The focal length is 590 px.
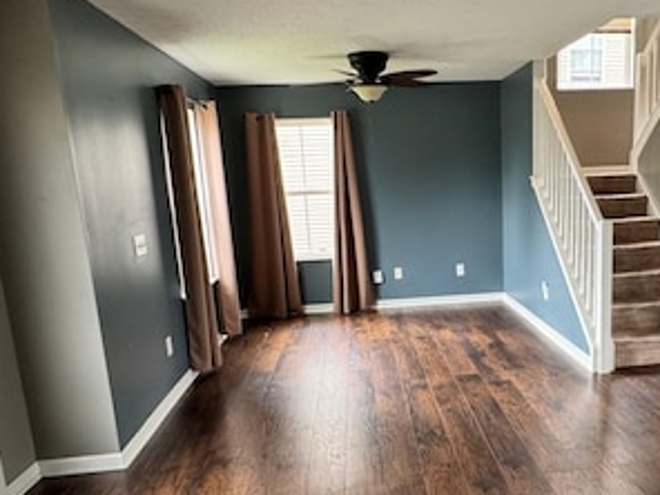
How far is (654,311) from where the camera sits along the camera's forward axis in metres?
4.10

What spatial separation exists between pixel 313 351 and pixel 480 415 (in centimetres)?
202

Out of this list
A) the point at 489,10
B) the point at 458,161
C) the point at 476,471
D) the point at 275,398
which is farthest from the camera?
the point at 458,161

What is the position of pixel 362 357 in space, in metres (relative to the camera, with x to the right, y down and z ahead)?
(0.30, 0.92, 4.78)

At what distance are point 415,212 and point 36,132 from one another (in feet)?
13.3

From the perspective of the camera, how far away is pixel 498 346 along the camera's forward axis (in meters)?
4.74

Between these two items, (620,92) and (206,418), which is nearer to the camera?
(206,418)

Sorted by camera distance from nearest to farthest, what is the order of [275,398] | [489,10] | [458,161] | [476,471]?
[476,471] < [489,10] < [275,398] < [458,161]

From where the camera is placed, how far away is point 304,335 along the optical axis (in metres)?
5.65

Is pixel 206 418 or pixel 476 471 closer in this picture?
pixel 476 471

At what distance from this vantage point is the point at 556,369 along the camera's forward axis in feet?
13.2

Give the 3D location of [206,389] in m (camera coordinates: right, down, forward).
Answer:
(-0.84, 1.04, 4.40)

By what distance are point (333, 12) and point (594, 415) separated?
2.77 meters

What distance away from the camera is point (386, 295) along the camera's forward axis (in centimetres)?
648

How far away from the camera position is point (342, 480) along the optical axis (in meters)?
2.81

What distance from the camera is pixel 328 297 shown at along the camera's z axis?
6525 millimetres

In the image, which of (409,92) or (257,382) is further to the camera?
(409,92)

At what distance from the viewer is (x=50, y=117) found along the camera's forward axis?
9.73 ft

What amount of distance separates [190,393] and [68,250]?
166 cm

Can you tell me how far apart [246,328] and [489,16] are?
12.6 ft

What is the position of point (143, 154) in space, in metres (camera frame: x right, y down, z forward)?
(-1.09, -0.55, 3.94)

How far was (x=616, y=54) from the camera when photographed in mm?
6443

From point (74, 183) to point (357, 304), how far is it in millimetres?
3790
